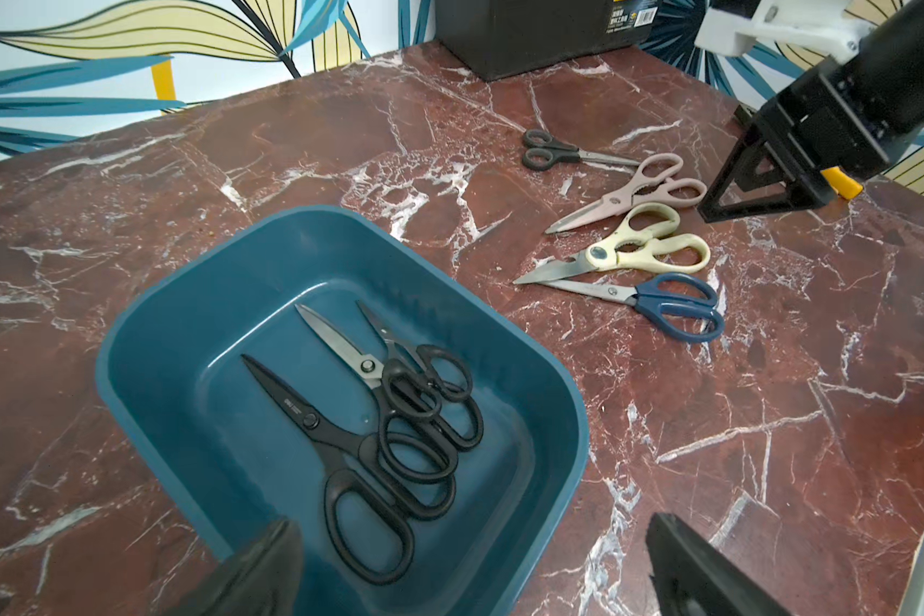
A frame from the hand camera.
- jaw tips to the storage box seen at column 191, row 315 forward along the gripper's pointing direction: 5.7 in
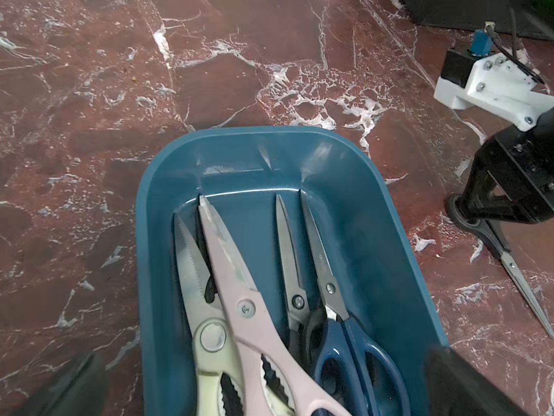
- jaw tips to the teal storage box seen at column 148, row 236 forward along the gripper's pointing direction: 3.4 in
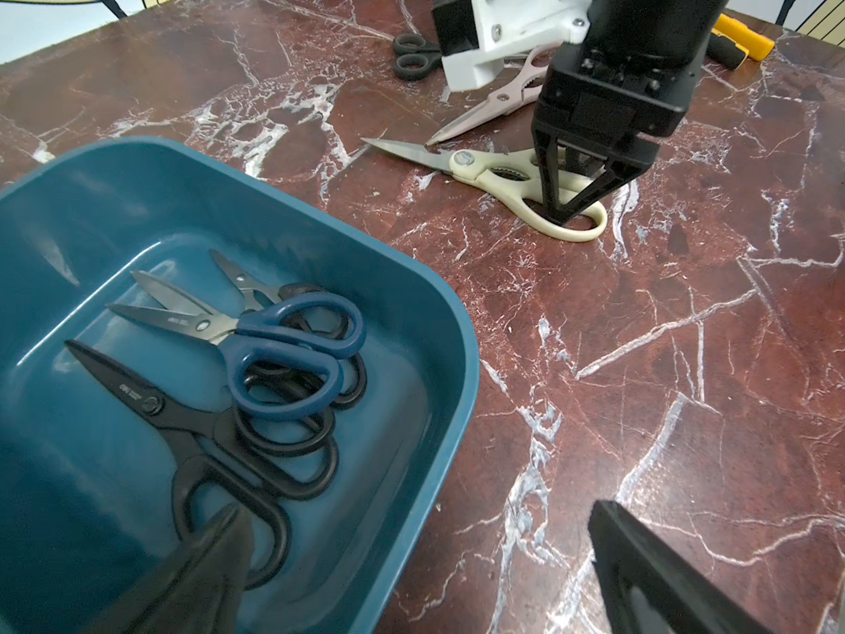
- jaw tips to the teal storage box seen at column 461, row 339 forward along the gripper's pointing direction: 2.4 in
